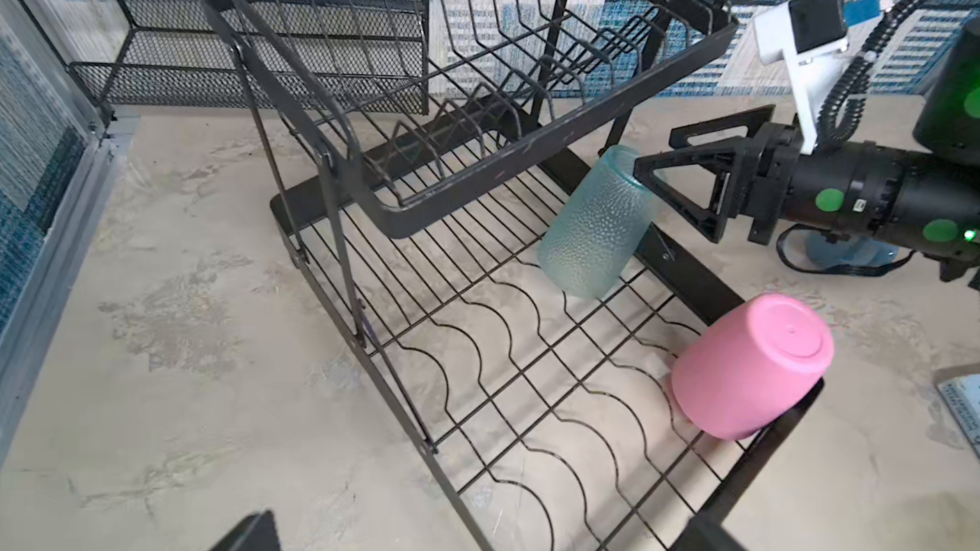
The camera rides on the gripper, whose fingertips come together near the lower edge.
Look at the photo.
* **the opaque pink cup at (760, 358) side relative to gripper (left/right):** right
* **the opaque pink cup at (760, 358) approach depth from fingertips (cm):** 19.4
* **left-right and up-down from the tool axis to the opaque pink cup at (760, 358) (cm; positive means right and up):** 18.9, -10.1
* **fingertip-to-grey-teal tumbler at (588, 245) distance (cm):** 34.5
